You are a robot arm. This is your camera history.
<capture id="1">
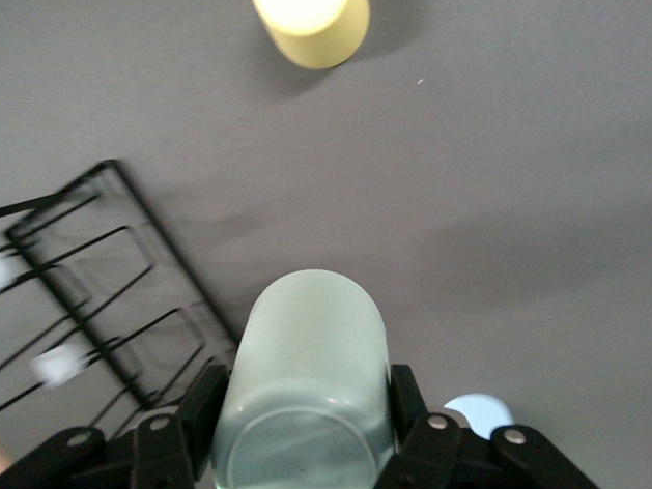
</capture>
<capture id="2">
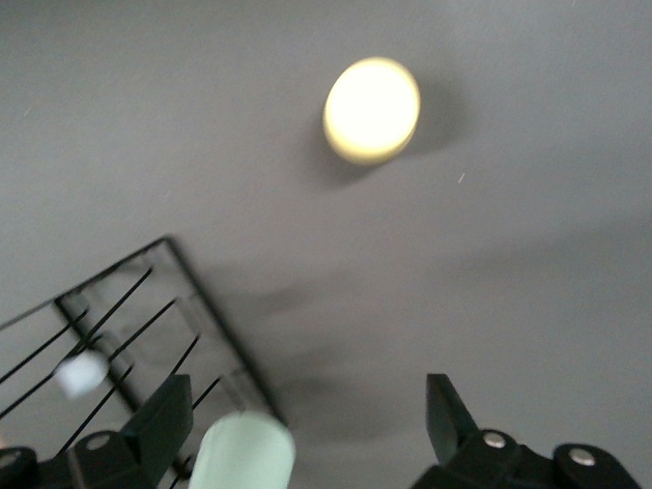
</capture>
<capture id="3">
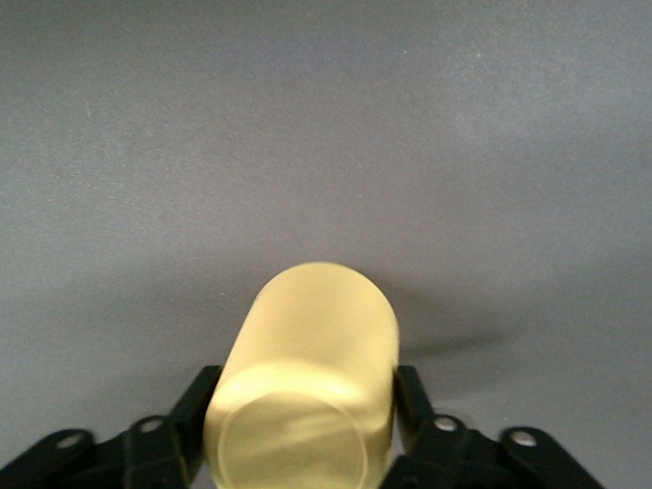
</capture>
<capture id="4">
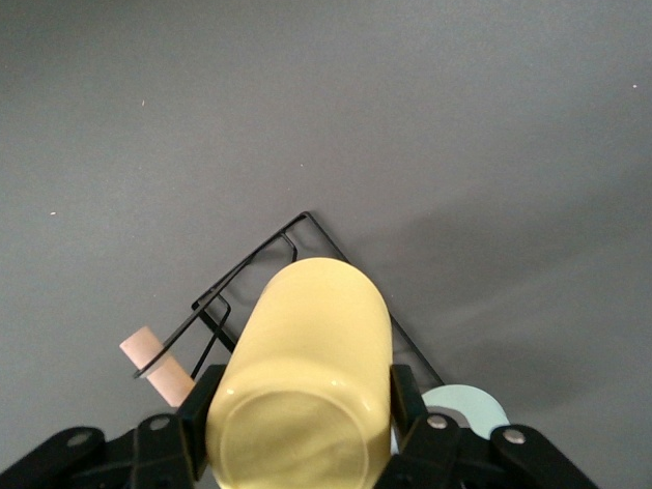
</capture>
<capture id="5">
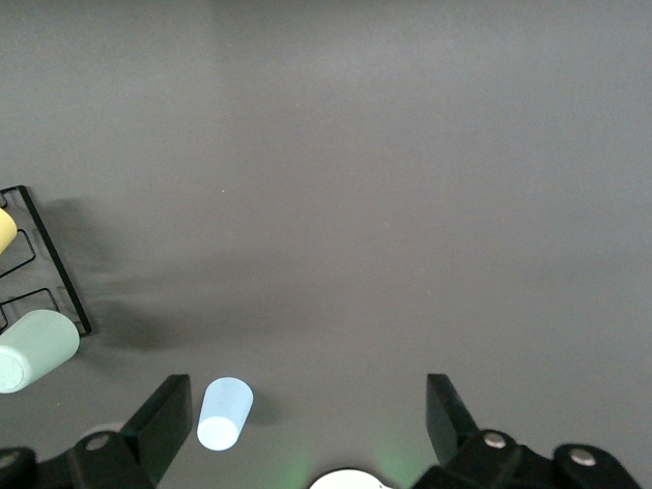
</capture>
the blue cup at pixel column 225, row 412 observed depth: 21.9 inches
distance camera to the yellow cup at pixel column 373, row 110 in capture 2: 9.8 inches
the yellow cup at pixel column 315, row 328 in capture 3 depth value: 5.3 inches
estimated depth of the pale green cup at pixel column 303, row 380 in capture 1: 4.6 inches
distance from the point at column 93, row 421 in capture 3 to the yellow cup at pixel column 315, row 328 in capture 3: 5.9 inches
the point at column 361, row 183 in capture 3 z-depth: 7.0 inches
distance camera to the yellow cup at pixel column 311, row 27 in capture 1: 9.1 inches
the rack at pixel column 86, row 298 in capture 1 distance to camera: 15.2 inches
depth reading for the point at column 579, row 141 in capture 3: 6.7 inches
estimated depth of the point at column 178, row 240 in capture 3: 7.3 inches
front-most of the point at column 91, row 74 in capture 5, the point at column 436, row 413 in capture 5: The point at column 436, row 413 in capture 5
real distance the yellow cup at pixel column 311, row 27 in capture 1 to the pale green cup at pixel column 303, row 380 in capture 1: 7.9 inches
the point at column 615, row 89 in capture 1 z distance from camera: 11.9 inches
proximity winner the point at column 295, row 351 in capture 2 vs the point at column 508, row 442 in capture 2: The point at column 508, row 442 in capture 2
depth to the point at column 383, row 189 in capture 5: 21.9 inches
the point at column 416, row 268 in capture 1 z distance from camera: 14.0 inches
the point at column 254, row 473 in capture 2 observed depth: 11.0 inches
